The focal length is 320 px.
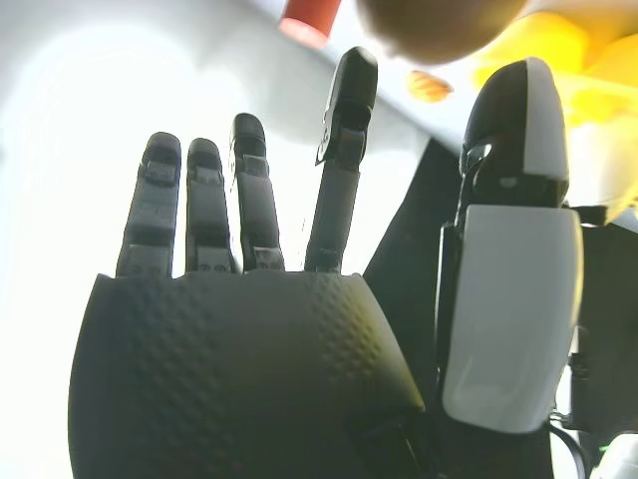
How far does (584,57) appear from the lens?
0.381 feet

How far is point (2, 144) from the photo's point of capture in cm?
21.6
